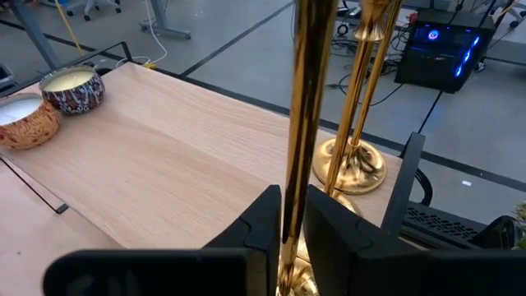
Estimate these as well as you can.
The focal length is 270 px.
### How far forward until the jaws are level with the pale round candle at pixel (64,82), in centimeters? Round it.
21 cm more.

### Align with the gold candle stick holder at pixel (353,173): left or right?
Going by the photo, right.

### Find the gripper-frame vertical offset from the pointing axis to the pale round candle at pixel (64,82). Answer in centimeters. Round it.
The up/down offset of the pale round candle at pixel (64,82) from the tool axis, in the tool frame, is 2 cm up.

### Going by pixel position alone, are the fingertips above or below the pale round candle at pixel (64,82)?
The fingertips appear below the pale round candle at pixel (64,82) in the image.

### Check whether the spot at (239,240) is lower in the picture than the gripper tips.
Yes.

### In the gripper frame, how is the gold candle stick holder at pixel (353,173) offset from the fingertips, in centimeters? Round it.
Shift 7 cm right, 5 cm down and 11 cm forward.

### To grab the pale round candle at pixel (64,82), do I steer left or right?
Left, as far as I can tell.

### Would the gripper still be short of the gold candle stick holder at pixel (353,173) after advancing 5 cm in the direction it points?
yes

